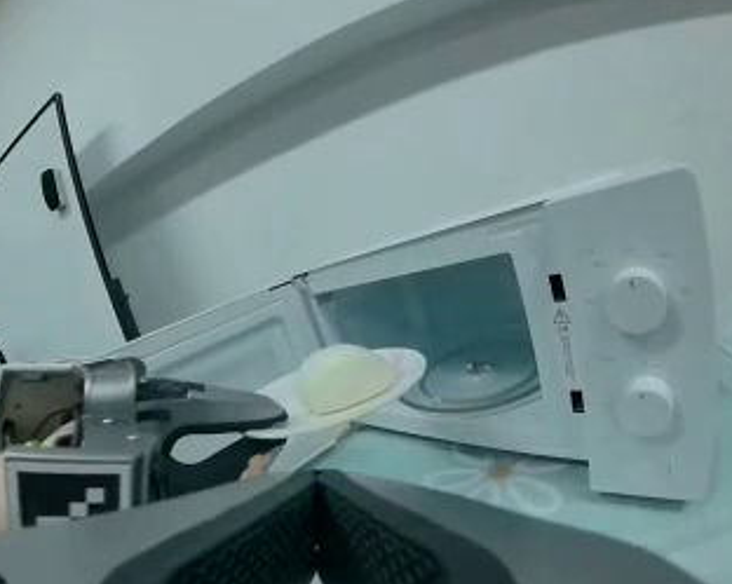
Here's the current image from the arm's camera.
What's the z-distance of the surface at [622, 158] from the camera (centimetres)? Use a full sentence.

Looking through the camera, the surface at [622, 158] is about 78.1 centimetres away.

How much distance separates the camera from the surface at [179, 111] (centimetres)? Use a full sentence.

The estimated depth of the surface at [179, 111] from the camera is 79.0 centimetres.

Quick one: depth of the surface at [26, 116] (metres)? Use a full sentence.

The surface at [26, 116] is at a depth of 0.883 metres.

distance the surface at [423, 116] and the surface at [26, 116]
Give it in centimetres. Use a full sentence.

The segment joining the surface at [423, 116] and the surface at [26, 116] has a length of 142.0 centimetres.

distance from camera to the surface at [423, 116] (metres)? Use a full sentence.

The surface at [423, 116] has a depth from the camera of 0.848 metres.

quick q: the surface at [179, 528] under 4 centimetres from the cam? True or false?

false

